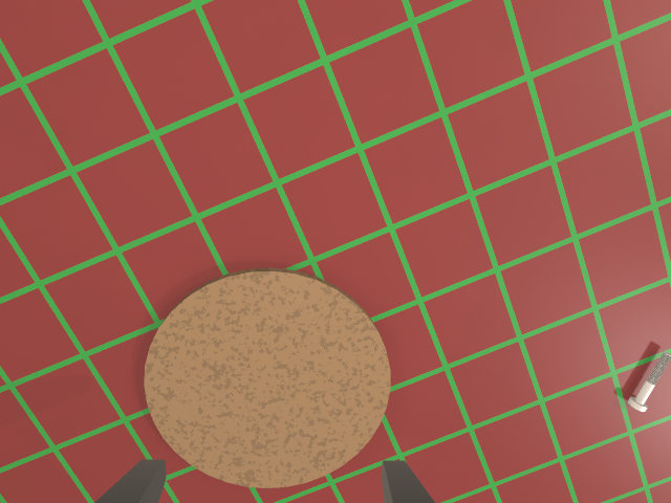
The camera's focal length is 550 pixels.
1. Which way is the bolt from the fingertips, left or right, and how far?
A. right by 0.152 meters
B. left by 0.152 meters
A
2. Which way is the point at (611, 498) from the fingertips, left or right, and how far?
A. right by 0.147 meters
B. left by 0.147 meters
A
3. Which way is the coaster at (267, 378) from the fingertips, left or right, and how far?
Left by 0.011 meters
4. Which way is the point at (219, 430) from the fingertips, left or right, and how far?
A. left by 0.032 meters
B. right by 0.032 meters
A
